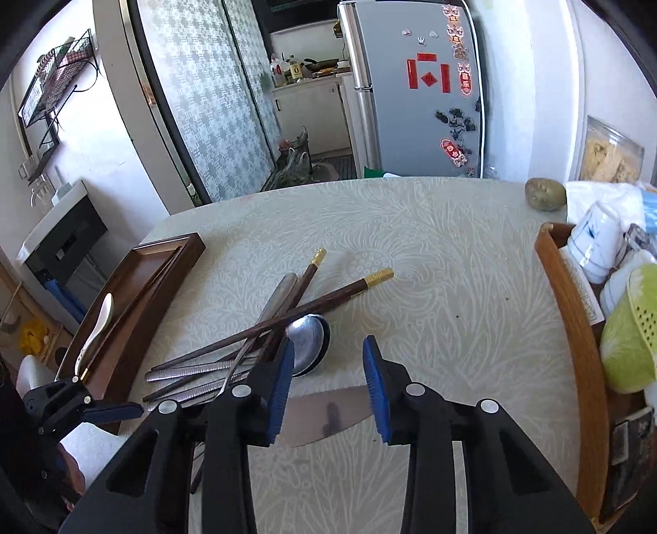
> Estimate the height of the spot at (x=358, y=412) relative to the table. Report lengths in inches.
0.0
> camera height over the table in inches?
6.7
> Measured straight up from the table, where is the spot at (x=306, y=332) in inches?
1.0
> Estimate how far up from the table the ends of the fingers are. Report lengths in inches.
2.1
